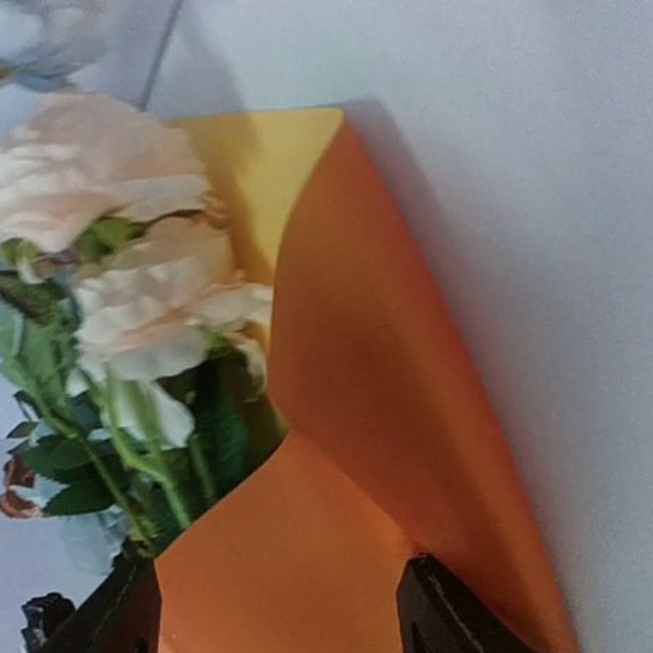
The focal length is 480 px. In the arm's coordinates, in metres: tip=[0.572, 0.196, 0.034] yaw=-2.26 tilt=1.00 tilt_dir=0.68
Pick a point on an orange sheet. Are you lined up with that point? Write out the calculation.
Orange sheet: pixel (392, 466)
Going straight down, the gripper lands at: (386, 531)
Offset right in the picture ≈ 0.003 m
Offset up in the picture ≈ 0.022 m
Picture right, in the arm's axes = (cos(yaw), sin(yaw)) = (cos(-2.26), sin(-2.26)) = (-0.636, -0.772)
Picture up, in the arm's axes = (-sin(yaw), cos(yaw)) = (0.772, -0.636)
Move = offset right · picture right + offset up · picture up = 0.003 · (-0.636, -0.772) + 0.022 · (0.772, -0.636) = (0.015, -0.016) m
Goal = tip + move = (0.572, 0.196) + (0.015, -0.016) = (0.587, 0.180) m
Distance to move = √(0.015² + (-0.016)²) = 0.022 m
Lined up (within 0.02 m)? 0.022 ≥ 0.02, so no
